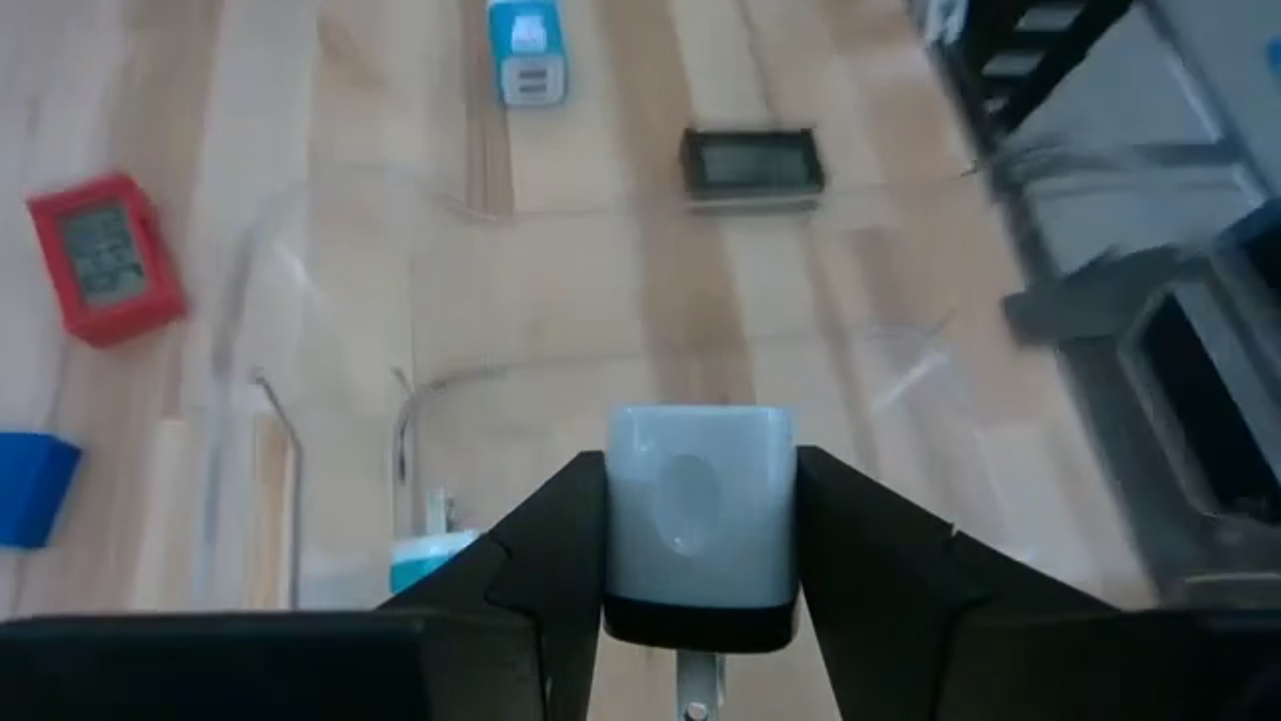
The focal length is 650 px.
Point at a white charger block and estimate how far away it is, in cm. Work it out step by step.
Position in the image: (701, 459)
Edges: (701, 407), (701, 607)
Span in the image = 607 − 407 = 200 px
True span ≈ 2.8 cm
Depth = focal length × true span / span in the image = 650 × 2.8 / 200 = 9.1 cm
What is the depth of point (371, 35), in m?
0.317
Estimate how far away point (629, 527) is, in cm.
9.4
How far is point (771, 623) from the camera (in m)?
0.091
